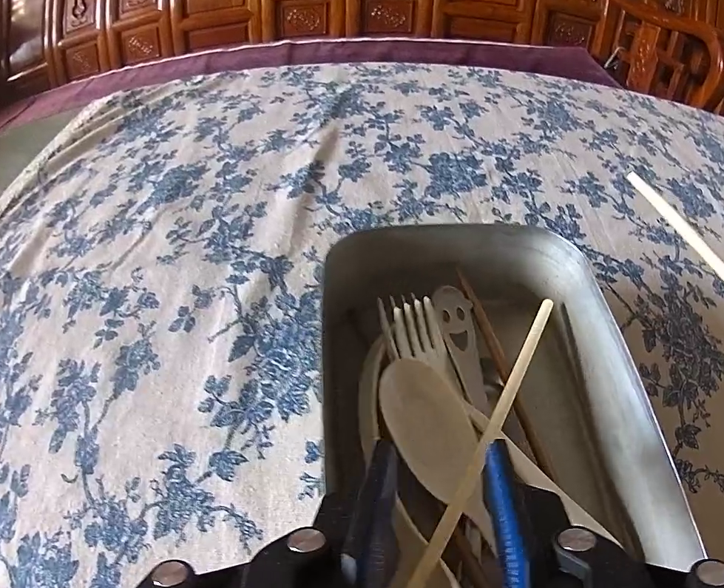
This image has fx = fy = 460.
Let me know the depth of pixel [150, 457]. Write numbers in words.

nineteen centimetres

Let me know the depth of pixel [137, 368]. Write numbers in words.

twenty-three centimetres

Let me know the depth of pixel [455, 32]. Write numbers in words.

one hundred four centimetres

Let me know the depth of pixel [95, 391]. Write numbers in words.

twenty-two centimetres

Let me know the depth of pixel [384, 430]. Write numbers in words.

seventeen centimetres

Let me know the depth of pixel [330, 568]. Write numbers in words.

seven centimetres

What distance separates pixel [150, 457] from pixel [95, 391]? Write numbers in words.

six centimetres

